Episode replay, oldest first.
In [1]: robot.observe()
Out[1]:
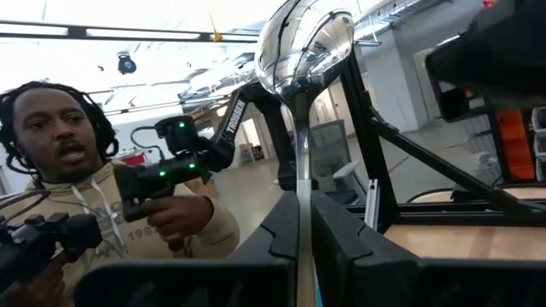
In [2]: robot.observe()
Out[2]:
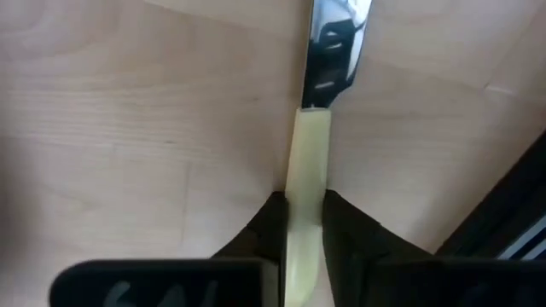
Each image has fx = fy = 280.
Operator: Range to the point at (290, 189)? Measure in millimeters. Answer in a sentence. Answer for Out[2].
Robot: The camera sees the point at (290, 189) at a depth of 92 mm.
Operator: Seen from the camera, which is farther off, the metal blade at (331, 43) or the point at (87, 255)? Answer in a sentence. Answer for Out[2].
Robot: Between the metal blade at (331, 43) and the point at (87, 255), the more distant from the lens is the point at (87, 255).
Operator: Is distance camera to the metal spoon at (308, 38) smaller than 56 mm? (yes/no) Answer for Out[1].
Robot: no
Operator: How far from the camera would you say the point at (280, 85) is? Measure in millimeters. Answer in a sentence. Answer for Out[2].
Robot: The camera is separated from the point at (280, 85) by 74 mm.
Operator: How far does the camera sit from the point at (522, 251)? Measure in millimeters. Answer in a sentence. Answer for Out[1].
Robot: The range from the camera to the point at (522, 251) is 391 mm.
